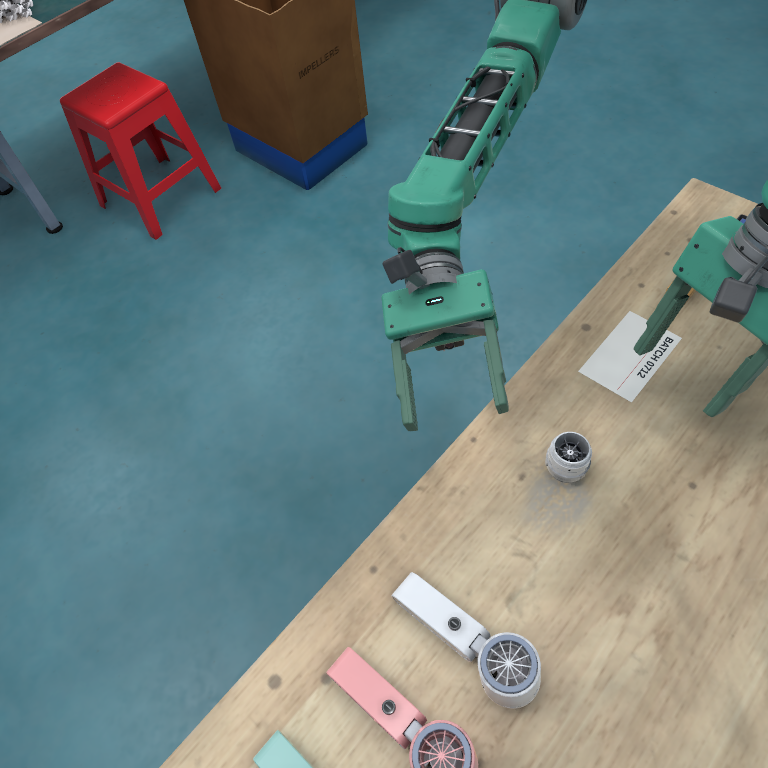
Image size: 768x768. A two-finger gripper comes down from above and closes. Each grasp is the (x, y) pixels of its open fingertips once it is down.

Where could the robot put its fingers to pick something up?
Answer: [[468, 653], [548, 689]]

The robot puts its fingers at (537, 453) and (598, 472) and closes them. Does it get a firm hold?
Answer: Yes

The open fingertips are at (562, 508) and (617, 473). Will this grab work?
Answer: No

